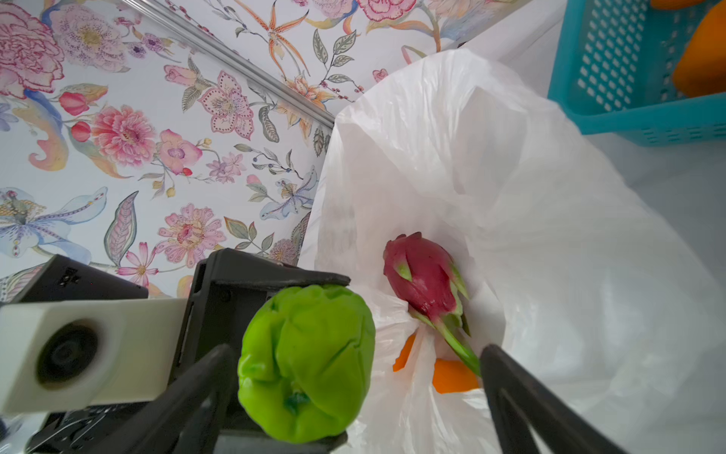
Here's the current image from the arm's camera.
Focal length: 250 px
Q1. The gripper needs to line up with the dragon fruit; what side-to-side move does that take, in centimeters? Format: JSON Positive means right.
A1. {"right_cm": 8.2}

Q2. Advance the TCP 40 centimetres along its approach direction: would it remain short of the dragon fruit? Format: JSON
A2. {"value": false}

